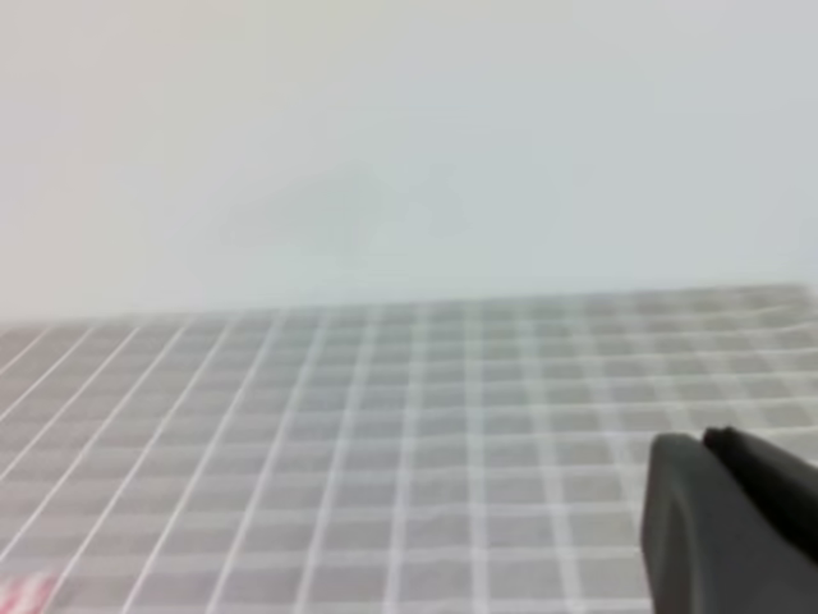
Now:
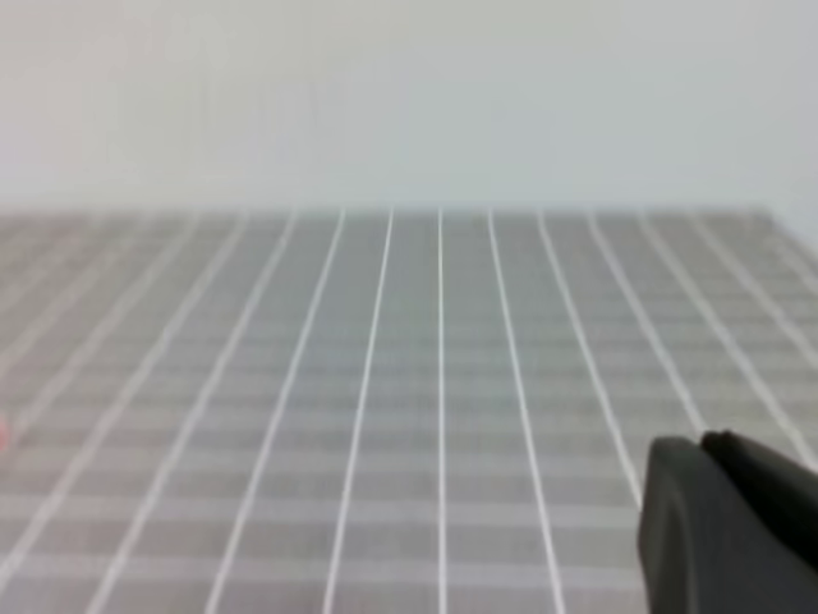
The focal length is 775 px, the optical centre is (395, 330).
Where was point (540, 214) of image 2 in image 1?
[564, 297]
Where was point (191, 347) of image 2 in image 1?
[228, 458]
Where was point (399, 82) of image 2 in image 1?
[420, 179]
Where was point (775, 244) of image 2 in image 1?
[803, 322]
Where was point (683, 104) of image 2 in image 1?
[701, 187]
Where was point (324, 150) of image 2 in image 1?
[350, 245]
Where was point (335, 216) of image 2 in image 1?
[363, 306]
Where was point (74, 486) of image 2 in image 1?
out of view
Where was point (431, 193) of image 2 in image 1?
[456, 281]
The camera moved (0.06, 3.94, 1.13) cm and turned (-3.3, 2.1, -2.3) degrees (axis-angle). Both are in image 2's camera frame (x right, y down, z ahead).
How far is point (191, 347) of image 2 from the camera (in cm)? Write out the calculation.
Same point in image 1: (228, 458)
Lens distortion: small
Without the rotation = (228, 458) rotated by (3.3, -2.1, 2.3) degrees = (195, 406)
Disparity in y = 406 - 347 = 59 px
Pixels from centre = 406 - 330 = 76 px
Depth = (focal length * move down - pixels from centre * move ahead) / disparity = (775 * 3.94 - 76 * 1.13) / 59 = (3053.5 - 85.88) / 59 = 2967.62 / 59 = 50.3 cm
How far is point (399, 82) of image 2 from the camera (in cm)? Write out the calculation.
Same point in image 1: (420, 179)
Lens distortion: small
Without the rotation = (420, 179) rotated by (3.3, -2.1, 2.3) degrees = (399, 133)
Disparity in y = 133 - 82 = 51 px
Pixels from centre = 133 - 330 = -197 px
Depth = (focal length * move down - pixels from centre * move ahead) / disparity = (775 * 3.94 - (-197) * 1.13) / 51 = (3053.5 - (-222.61)) / 51 = 3276.11 / 51 = 64.2 cm
